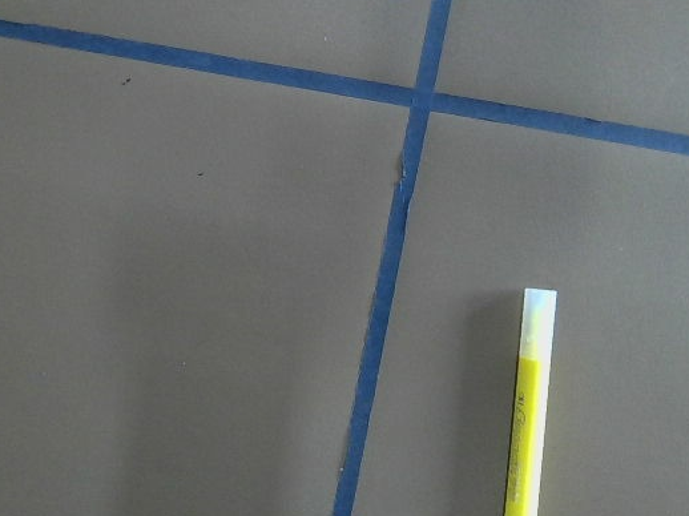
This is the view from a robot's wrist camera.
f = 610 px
Query: If I drew a straight line from the surface at [11, 254] to the surface at [354, 12], how long would it be, in mm? Format: JSON
Result: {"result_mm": 230}
Query: What's the depth of the yellow pen at [527, 422] in this frame, in mm? Format: JSON
Result: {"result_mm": 323}
Query: Q: distance between the yellow pen at [527, 422] and the surface at [456, 45], in mm? Format: JSON
Result: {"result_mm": 201}
Query: Quick one: depth of the surface at [435, 68], in mm? Format: JSON
Result: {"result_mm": 327}
